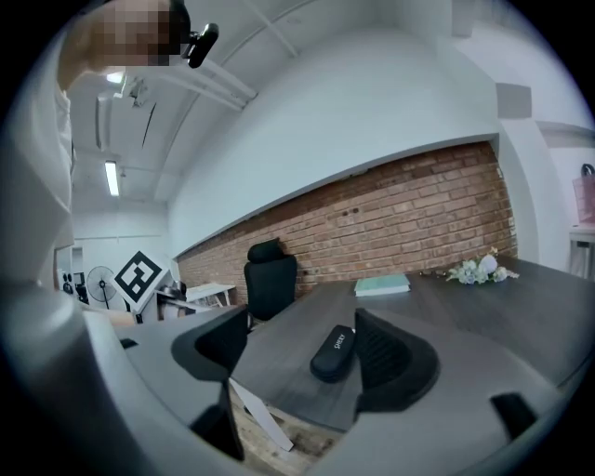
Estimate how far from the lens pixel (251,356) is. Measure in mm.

It's roughly 331 mm from the lens.

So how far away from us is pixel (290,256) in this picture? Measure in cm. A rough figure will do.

The camera is 103 cm from pixel (290,256).

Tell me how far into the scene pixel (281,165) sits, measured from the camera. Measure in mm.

It's 972 mm away.

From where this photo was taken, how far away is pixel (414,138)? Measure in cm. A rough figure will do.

Its depth is about 53 cm.

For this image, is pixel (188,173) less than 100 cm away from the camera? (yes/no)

No

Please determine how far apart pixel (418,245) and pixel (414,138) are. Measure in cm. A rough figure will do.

About 60 cm apart.

